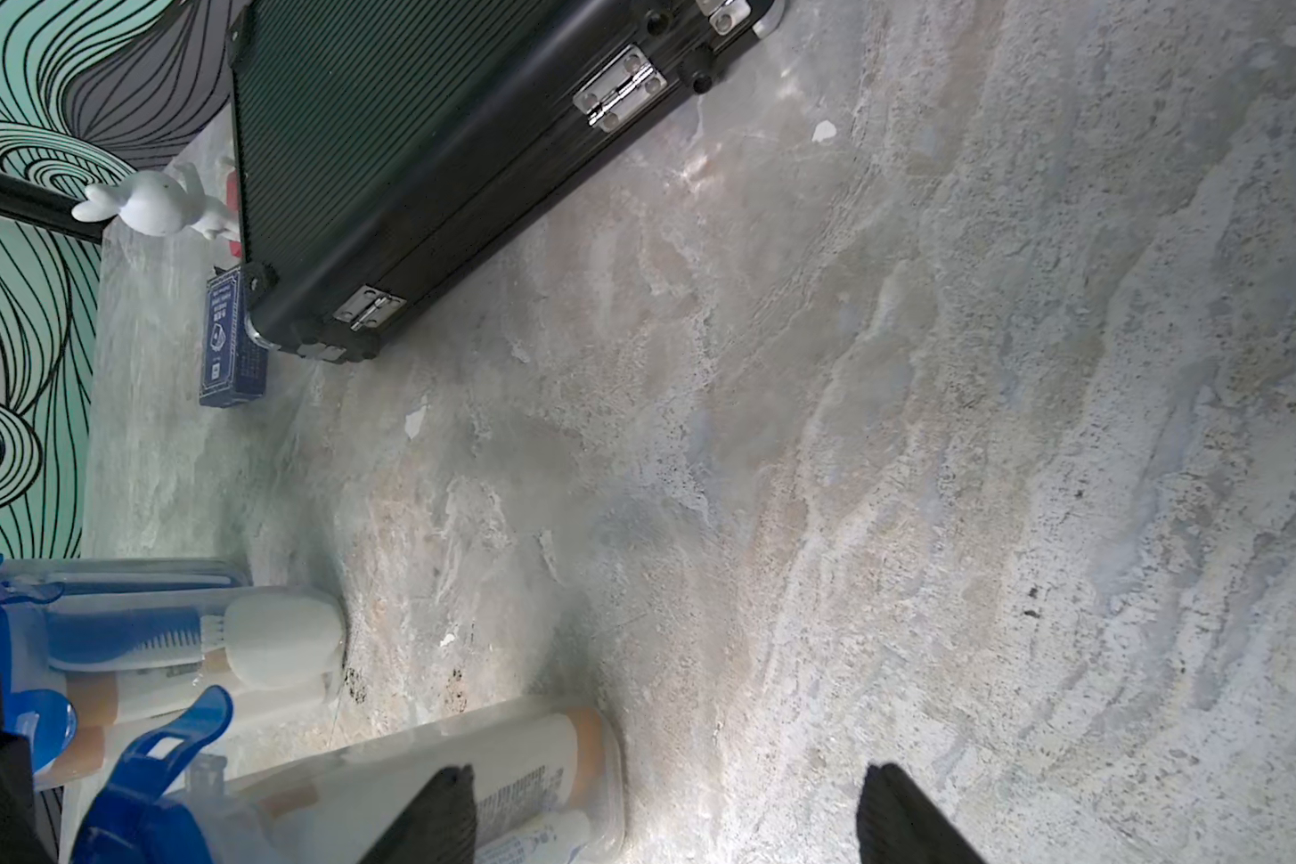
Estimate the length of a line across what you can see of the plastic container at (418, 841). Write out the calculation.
Real span ≈ 16.3 cm
Edges: (76, 841), (621, 841)
Span in pixels = 621 - 76 = 545 px
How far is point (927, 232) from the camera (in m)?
0.202
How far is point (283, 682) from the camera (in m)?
0.321
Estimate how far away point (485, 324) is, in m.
0.313
